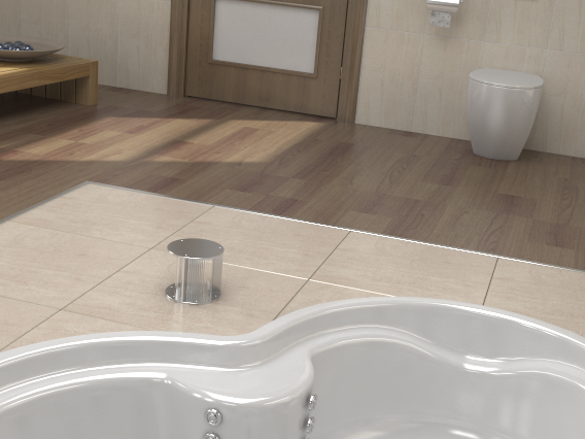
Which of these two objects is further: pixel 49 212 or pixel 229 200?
pixel 229 200

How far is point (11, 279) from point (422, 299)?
111 cm

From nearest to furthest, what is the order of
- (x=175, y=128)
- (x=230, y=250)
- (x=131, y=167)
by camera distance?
(x=230, y=250) → (x=131, y=167) → (x=175, y=128)

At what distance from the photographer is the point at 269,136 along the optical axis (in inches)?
170

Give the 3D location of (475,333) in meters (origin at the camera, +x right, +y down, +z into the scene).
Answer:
(0.50, 0.31, 2.50)

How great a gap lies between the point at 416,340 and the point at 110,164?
1.63 m

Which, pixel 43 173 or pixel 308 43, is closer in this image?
pixel 43 173

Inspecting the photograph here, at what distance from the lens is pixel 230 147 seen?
4040 millimetres

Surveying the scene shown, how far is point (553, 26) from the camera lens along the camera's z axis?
4321 millimetres

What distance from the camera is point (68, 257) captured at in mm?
2663

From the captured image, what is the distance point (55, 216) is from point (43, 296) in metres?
0.64

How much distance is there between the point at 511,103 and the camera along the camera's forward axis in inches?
157

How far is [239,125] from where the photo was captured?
177 inches

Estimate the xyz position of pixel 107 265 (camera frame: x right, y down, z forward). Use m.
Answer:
(-0.53, 0.13, 2.63)

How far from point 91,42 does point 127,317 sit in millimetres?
3134

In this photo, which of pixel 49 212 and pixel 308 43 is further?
pixel 308 43

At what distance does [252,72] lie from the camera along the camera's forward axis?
4.87 m

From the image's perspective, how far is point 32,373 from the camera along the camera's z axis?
2069 mm

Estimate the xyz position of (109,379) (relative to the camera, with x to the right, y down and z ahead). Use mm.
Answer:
(-419, 367, 2123)

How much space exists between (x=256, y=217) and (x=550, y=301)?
3.41 feet

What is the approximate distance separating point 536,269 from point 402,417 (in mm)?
700

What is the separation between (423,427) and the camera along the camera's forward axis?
100 inches

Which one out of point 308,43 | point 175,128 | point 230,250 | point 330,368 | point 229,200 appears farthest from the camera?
point 308,43
